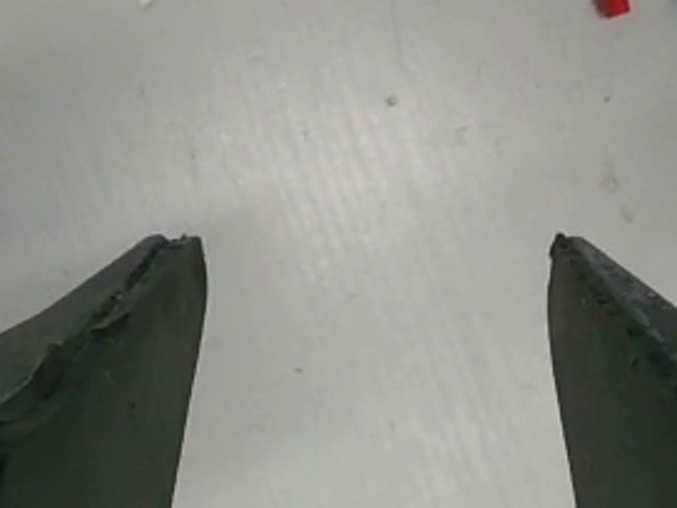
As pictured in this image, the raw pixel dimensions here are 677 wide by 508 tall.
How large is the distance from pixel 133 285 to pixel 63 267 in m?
0.180

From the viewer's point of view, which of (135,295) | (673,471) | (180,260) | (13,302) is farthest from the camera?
(13,302)

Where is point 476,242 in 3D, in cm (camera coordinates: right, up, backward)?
(4.5, 0.4, -32.0)

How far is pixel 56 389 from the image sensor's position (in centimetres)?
8.9

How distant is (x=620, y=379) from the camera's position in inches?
4.11

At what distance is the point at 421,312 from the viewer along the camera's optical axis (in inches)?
12.48

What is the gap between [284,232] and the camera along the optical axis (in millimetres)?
305

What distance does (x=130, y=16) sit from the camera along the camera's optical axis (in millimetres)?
290

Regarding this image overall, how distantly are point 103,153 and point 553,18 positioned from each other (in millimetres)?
154

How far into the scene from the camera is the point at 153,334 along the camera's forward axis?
12.0cm

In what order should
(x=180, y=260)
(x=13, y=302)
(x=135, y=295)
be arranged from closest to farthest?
1. (x=135, y=295)
2. (x=180, y=260)
3. (x=13, y=302)

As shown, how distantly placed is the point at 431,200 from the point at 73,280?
113 millimetres

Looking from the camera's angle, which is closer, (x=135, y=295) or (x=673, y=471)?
(x=673, y=471)

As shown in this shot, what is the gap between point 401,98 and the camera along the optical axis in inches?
12.23

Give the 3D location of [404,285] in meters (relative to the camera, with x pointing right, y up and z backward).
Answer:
(0.021, -0.009, -0.315)

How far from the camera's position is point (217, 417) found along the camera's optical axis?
0.304m

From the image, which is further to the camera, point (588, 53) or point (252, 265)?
point (588, 53)

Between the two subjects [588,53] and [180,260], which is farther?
[588,53]

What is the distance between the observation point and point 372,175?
310 mm

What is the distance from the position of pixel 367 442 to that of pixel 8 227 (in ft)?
0.417

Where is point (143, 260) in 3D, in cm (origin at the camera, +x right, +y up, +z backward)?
(-2.6, -0.1, -13.3)

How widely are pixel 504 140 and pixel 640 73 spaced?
0.186 feet

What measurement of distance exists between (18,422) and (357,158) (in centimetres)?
23.3
